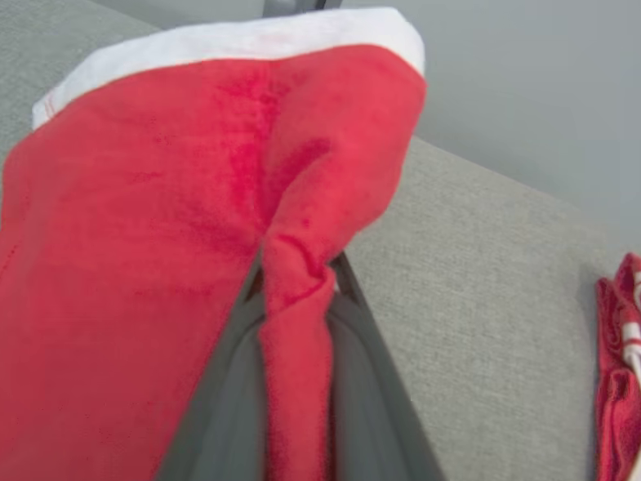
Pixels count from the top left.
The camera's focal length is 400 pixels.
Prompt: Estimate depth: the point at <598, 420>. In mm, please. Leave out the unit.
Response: 211

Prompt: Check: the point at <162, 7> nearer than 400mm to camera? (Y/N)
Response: N

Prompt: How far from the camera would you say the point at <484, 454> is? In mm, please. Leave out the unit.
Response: 189

